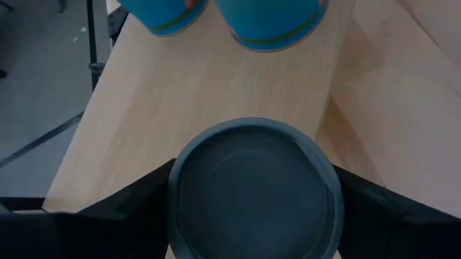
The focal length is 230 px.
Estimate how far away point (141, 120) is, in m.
0.17
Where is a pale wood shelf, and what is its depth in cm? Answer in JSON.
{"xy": [179, 93], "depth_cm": 16.4}
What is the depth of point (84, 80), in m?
1.85
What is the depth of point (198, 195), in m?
0.09
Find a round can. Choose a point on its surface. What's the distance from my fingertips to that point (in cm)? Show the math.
Where the fingertips would meet: pixel (253, 172), depth ≈ 11.0 cm
Round can: pixel (253, 188), depth ≈ 8.5 cm
Forward = object depth − fingertip depth = 8.5 − 11.0 = -2.5 cm
Right of the fingertips ≈ -0.2 cm
Down from the fingertips ≈ 0.2 cm
Straight-line distance = √(forward² + right² + down²) = √((-2.5)² + (-0.2)² + 0.2²) = 2.5 cm
